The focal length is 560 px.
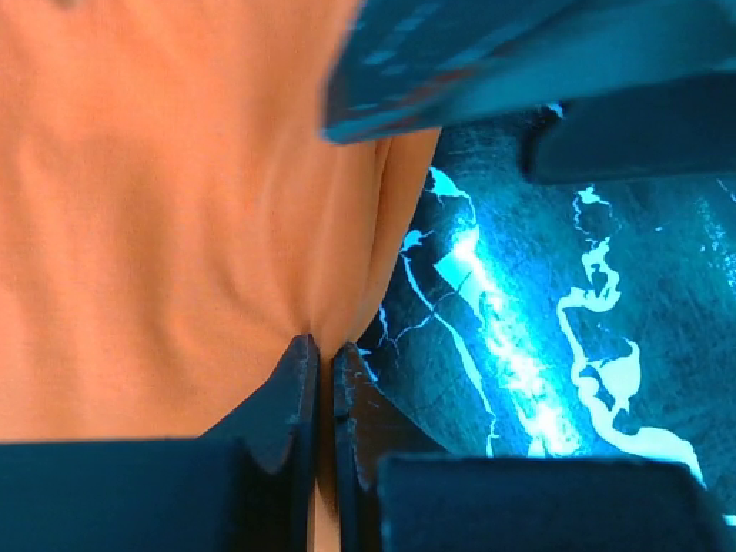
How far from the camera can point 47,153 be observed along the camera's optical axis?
158 mm

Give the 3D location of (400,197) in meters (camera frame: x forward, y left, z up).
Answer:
(0.153, -0.009, 0.021)

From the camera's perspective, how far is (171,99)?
0.160 metres

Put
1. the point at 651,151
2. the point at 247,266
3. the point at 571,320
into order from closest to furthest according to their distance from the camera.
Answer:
the point at 651,151 → the point at 247,266 → the point at 571,320

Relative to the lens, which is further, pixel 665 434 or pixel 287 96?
pixel 665 434

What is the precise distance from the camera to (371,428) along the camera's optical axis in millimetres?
89

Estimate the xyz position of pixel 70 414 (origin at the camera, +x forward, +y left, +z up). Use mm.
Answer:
(167, 93, -43)

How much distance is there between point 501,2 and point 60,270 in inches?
5.64

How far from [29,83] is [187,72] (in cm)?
4.6

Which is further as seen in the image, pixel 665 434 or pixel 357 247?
pixel 665 434

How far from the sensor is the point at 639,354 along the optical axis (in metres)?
0.184

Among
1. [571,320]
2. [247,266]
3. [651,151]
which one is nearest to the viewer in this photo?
[651,151]

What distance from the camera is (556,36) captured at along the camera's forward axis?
2.68 inches

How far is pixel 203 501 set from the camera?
1.47 inches

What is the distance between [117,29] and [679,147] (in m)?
0.154

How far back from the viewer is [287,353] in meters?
0.134

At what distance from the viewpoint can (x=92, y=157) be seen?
0.526ft

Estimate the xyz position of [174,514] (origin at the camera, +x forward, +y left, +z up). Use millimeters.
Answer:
(34, 12, -15)

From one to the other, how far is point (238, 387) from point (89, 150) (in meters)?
0.084

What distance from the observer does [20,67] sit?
154 millimetres

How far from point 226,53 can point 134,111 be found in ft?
0.106

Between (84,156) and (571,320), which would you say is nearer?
(84,156)

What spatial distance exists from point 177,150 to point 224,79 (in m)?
0.025
